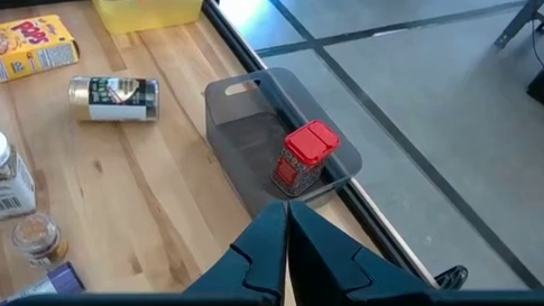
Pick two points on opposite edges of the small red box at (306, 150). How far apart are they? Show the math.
Real span ≈ 10.1 cm
Edges: (282, 190), (323, 123)
Span in the image = √((323 − 282)² + (190 − 123)²) = 79 px
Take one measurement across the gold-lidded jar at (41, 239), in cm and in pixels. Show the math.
Real span ≈ 4.0 cm
Edges: (23, 255), (57, 226)
Span in the image = √((57 − 23)² + (255 − 226)²) = 45 px
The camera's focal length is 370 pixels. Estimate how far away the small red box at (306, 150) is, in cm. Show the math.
Distance = focal length × real span / span in the image = 370 × 10.1 / 79 = 47.3 cm
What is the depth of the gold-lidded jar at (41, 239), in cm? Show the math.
Distance = focal length × real span / span in the image = 370 × 4.0 / 45 = 32.9 cm
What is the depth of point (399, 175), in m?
1.709
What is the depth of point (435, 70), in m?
2.284
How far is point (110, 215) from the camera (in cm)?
43.1
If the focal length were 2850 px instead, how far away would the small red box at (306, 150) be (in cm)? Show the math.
Distance = focal length × real span / span in the image = 2850 × 10.1 / 79 = 364.4 cm
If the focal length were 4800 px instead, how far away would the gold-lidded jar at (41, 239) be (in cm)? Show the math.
Distance = focal length × real span / span in the image = 4800 × 4.0 / 45 = 426.7 cm
